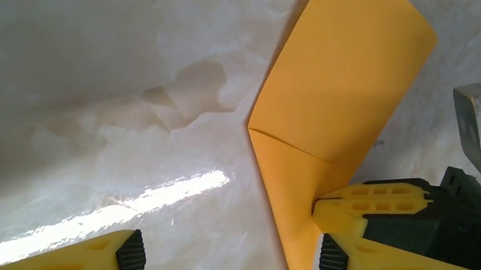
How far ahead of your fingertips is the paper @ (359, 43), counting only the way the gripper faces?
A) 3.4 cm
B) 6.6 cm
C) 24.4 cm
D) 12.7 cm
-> D) 12.7 cm
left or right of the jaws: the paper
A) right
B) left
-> A) right
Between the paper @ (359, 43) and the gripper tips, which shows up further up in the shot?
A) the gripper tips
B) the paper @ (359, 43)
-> B) the paper @ (359, 43)
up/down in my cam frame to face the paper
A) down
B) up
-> B) up
